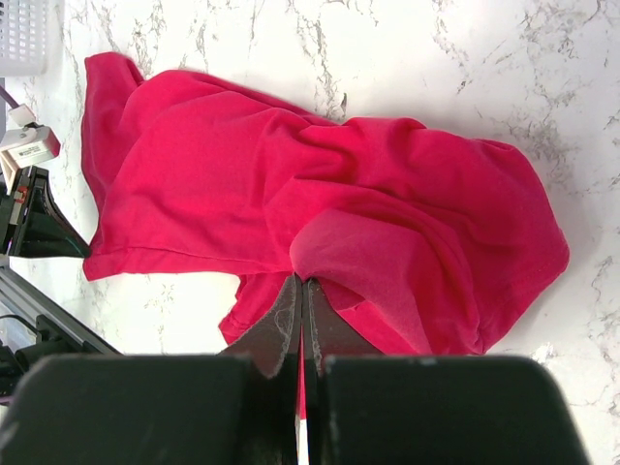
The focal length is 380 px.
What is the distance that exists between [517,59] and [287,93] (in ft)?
0.61

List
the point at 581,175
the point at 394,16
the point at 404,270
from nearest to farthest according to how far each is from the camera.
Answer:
the point at 404,270
the point at 581,175
the point at 394,16

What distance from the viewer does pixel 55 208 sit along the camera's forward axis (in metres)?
0.46

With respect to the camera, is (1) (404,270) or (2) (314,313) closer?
(2) (314,313)

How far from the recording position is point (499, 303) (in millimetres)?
231

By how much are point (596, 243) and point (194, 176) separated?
0.34 meters

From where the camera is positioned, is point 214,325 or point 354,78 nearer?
point 354,78

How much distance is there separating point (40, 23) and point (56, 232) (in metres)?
0.34

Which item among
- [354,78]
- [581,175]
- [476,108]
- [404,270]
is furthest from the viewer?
[354,78]

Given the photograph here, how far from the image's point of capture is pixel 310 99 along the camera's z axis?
33.0 centimetres

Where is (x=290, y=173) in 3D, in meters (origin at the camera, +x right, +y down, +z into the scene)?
(-0.015, -0.048, 0.309)

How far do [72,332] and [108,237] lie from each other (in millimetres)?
245

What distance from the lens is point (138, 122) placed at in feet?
1.44

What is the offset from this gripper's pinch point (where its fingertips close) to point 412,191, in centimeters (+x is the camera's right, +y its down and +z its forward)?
(7.2, -4.9, 10.6)

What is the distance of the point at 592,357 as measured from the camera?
9.36 inches

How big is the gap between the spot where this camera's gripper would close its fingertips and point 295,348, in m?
0.07

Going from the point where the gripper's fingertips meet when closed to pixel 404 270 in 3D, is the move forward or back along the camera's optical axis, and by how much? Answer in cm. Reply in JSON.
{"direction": "forward", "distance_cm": 5.4}

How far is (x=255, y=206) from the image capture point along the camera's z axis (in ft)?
1.16

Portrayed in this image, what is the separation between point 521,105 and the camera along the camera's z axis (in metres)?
0.24

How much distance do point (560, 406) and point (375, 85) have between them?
29.7 centimetres

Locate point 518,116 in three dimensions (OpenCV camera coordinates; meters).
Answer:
(0.138, -0.076, 0.246)

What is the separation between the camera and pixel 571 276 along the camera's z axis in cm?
23.9

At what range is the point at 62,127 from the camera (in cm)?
57.8

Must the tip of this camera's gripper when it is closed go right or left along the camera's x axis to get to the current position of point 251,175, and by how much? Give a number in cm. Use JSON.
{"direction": "left", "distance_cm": 5.0}

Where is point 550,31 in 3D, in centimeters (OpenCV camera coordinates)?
(15.0, -12.5, 23.1)

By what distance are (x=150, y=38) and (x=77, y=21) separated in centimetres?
17.2

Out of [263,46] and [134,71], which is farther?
[134,71]
